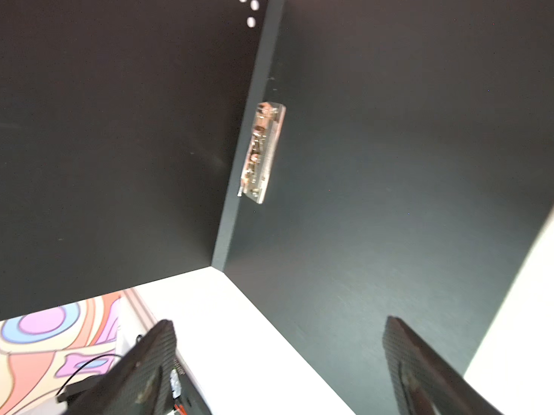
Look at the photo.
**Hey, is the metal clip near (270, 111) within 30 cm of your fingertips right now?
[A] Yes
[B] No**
[A]

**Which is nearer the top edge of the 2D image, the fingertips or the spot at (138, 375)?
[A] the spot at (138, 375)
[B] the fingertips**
[B]

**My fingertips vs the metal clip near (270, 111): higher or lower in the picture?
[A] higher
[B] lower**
[B]

